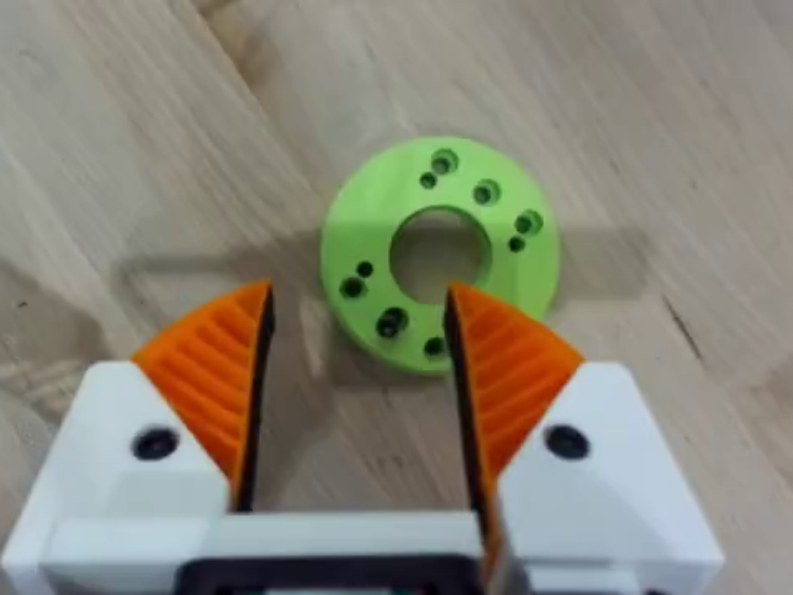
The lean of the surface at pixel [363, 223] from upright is 87°.
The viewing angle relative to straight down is 6°.
